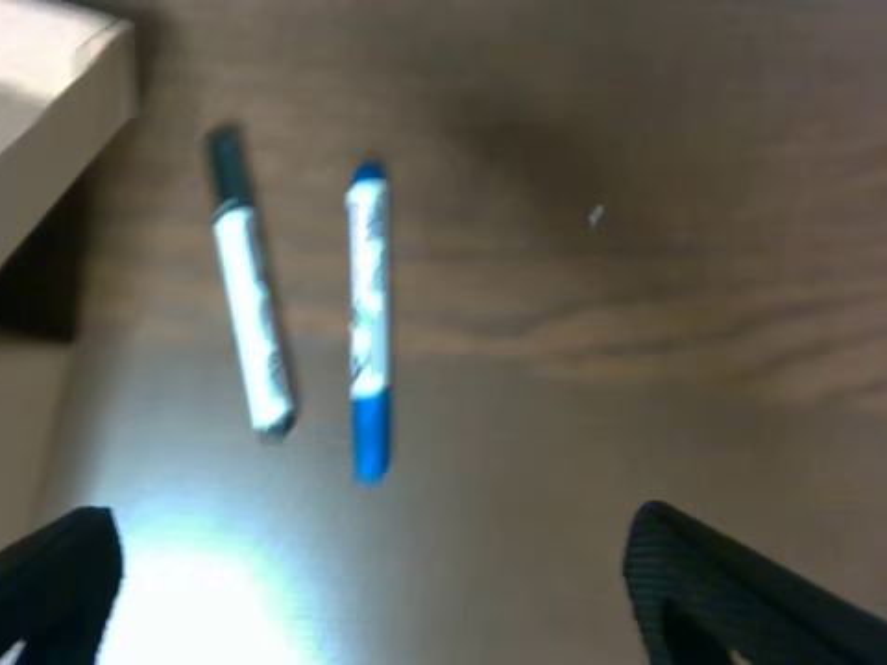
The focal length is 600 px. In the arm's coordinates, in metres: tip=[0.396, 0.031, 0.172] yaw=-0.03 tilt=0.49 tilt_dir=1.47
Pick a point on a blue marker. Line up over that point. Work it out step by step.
Blue marker: at (368, 187)
Going straight down, the gripper lands at: (351, 429)
Gap right in the image ≈ 0.007 m
Gap up in the image ≈ 0.108 m
Image right, in the arm's axes = (cos(yaw), sin(yaw)) = (cos(-0.03), sin(-0.03)) = (1.000, -0.030)
Image up, in the arm's axes = (-sin(yaw), cos(yaw)) = (0.030, 1.000)
Move = gap right × image right + gap up × image up = 0.007 × (1.000, -0.030) + 0.108 × (0.030, 1.000) = (0.010, 0.108) m
New position = tip + move = (0.396, 0.031) + (0.010, 0.108) = (0.406, 0.139) m
Length of the move = √(0.010² + 0.108²) = 0.108 m
Lined up to begin with (within 0.02 m)? 0.108 ≥ 0.02, so no
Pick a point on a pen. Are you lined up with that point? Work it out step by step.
Pen: at (237, 233)
Going straight down, the gripper lands at: (351, 429)
Gap right in the image ≈ -0.052 m
Gap up in the image ≈ 0.085 m
Image right, in the arm's axes = (cos(yaw), sin(yaw)) = (cos(-0.03), sin(-0.03)) = (1.000, -0.030)
Image up, in the arm's axes = (-sin(yaw), cos(yaw)) = (0.030, 1.000)
Move = gap right × image right + gap up × image up = -0.052 × (1.000, -0.030) + 0.085 × (0.030, 1.000) = (-0.049, 0.087) m
New position = tip + move = (0.396, 0.031) + (-0.049, 0.087) = (0.347, 0.118) m
Length of the move = √((-0.049)² + 0.087²) = 0.100 m
Lined up (within 0.02 m)? 0.100 ≥ 0.02, so no
